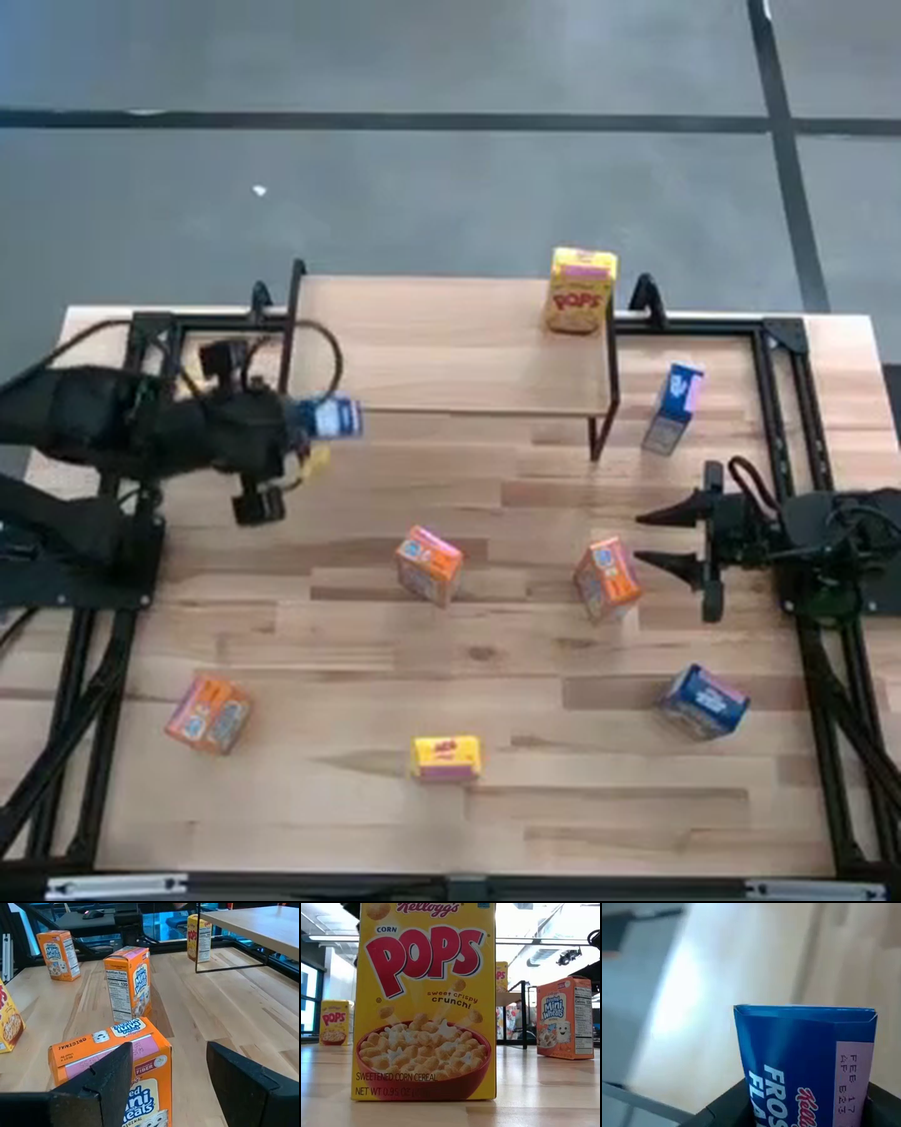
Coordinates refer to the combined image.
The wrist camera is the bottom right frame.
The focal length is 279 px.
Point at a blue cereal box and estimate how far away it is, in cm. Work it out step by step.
Pixel: (796, 1088)
Opposite edges: (750, 1097), (864, 1100)
Span in pixels = √((864 - 750)² + (1100 - 1097)²) = 114 px
True span ≈ 3.2 cm
Depth = focal length · true span / span in pixels = 279 · 3.2 / 114 = 7.8 cm
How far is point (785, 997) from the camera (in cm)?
44.8
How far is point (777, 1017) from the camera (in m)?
0.072
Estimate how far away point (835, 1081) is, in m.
0.073
